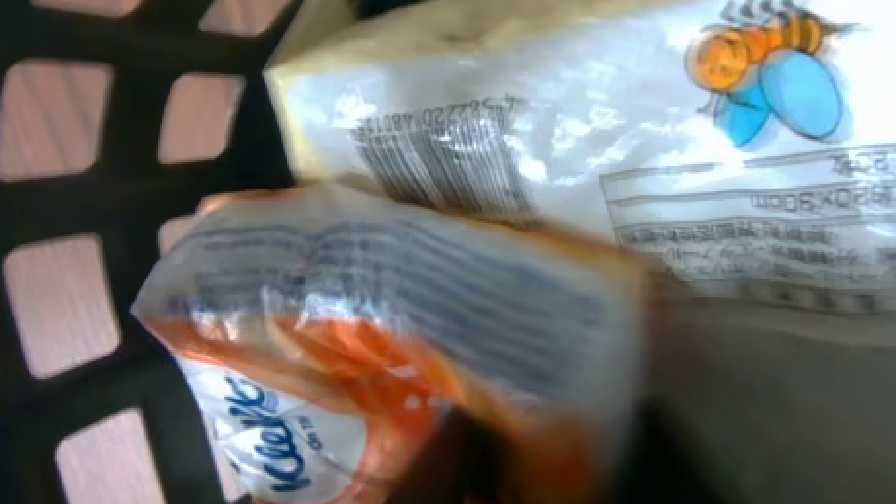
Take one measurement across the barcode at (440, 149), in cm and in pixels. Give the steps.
Physical size ≈ 1.3 cm
Endpoints: (436, 109), (446, 208)
Size in the image = √((446 − 436)² + (208 − 109)²) = 100 px
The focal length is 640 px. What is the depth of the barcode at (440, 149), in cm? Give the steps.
Distance from the camera = focal length × physical size / size in the image = 640 × 1.3 / 100 = 8.3 cm
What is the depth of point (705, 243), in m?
0.074
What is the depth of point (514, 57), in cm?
7.9
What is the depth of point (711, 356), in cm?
8.0
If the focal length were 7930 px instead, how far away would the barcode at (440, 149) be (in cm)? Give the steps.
Distance from the camera = focal length × physical size / size in the image = 7930 × 1.3 / 100 = 103.1 cm
